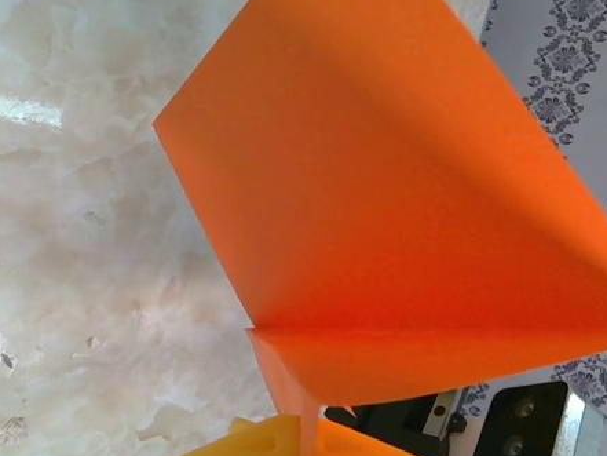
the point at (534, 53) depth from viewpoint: 26.2 inches
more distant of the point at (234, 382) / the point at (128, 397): the point at (234, 382)
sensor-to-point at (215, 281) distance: 14.3 inches
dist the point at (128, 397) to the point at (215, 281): 3.6 inches
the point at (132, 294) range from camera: 12.1 inches
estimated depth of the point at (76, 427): 11.8 inches
